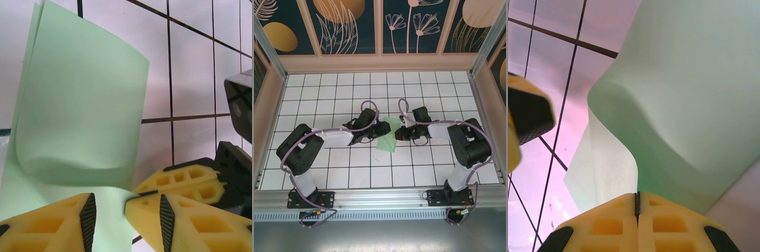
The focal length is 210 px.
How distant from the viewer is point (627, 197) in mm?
83

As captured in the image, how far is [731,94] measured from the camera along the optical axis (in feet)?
0.274

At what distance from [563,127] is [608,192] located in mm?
74

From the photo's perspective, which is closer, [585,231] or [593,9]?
[585,231]

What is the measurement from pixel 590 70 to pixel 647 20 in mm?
57

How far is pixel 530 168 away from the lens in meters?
0.234

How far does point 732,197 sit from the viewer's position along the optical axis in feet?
0.274

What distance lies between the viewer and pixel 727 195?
3.33 inches

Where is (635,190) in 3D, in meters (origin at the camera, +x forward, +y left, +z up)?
(0.117, -0.001, -0.036)

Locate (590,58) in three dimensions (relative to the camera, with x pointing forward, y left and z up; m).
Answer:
(0.151, 0.031, 0.049)

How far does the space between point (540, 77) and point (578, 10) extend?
8.2cm

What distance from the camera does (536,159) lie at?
8.72 inches

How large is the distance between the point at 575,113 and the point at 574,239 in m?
0.119

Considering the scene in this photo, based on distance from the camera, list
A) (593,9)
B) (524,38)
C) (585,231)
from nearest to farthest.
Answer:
(585,231), (593,9), (524,38)

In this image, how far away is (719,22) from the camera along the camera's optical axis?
86 mm

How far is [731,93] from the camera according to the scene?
0.084m

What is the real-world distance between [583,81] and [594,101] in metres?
0.021

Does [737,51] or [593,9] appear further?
[593,9]

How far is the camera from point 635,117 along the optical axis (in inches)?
4.73

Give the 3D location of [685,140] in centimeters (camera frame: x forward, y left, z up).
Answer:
(9.8, -2.4, -0.7)

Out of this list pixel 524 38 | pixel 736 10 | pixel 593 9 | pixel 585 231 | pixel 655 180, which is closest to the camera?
pixel 585 231

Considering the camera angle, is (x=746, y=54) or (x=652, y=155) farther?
(x=652, y=155)
